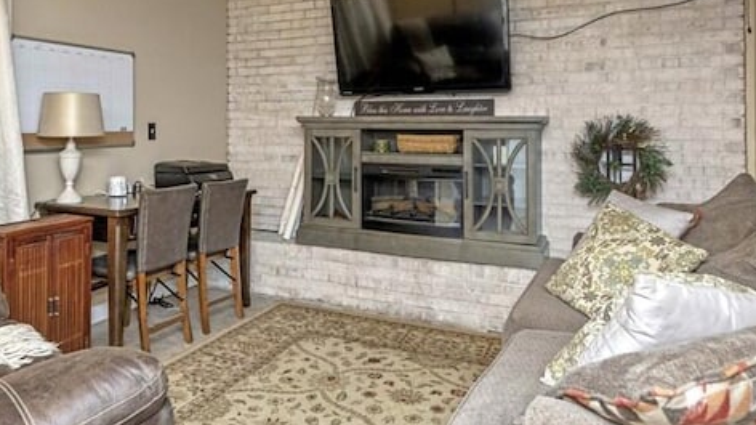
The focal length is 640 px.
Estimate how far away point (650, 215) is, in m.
2.660
